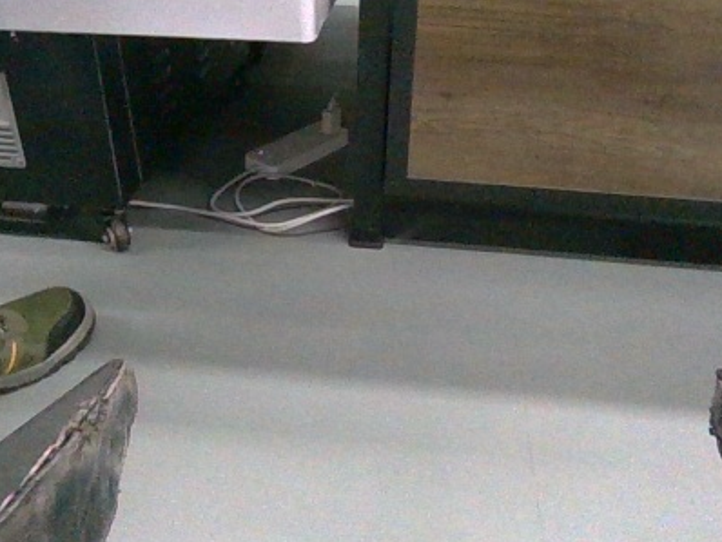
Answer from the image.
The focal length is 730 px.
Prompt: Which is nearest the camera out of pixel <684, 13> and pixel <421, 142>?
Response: pixel <684, 13>

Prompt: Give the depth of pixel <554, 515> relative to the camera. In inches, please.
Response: 27.1 in

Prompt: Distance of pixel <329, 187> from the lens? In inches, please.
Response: 45.2 in

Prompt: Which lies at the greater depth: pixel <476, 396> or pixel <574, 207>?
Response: pixel <574, 207>

